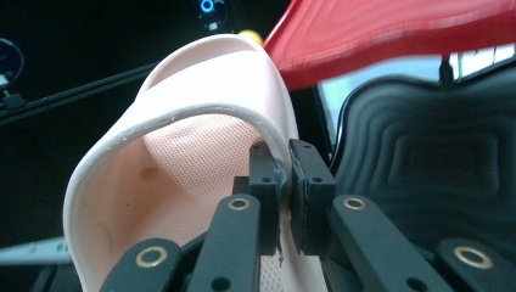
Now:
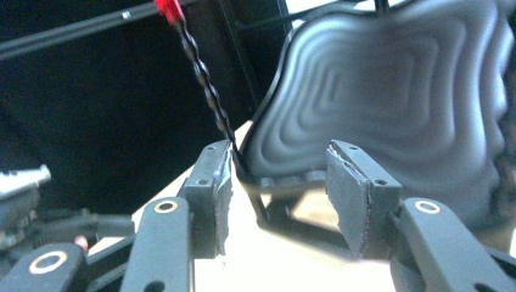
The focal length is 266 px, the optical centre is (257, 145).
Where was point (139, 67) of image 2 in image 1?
hidden
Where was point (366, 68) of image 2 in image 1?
[440, 142]
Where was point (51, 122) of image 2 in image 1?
hidden
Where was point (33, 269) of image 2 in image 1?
on the gripper
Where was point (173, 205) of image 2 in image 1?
on the gripper
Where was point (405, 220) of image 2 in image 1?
on the gripper
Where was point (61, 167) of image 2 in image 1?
hidden
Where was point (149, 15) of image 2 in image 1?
hidden
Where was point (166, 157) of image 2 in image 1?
hidden
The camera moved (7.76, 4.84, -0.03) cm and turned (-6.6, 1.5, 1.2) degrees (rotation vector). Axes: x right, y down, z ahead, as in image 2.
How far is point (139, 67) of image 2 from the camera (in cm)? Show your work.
Same point in image 1: hidden, so can't triangulate
Estimated depth ≈ 111.0 cm
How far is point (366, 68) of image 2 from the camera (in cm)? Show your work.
Same point in image 1: (440, 142)
Lens distortion: small
Corrected for the turn = (440, 142) rotated by (6.6, -1.5, -1.2) degrees = (431, 108)
Parallax in x = 431 - 366 = 65 px
Pixels from centre = 431 - 257 = 174 px
Depth = (focal length × move right - pixels from centre × move ahead) / parallax = (266 × 7.76 - 174 × (-0.03)) / 65 = (2064.16 - (-5.22)) / 65 = 2069.38 / 65 = 31.8 cm
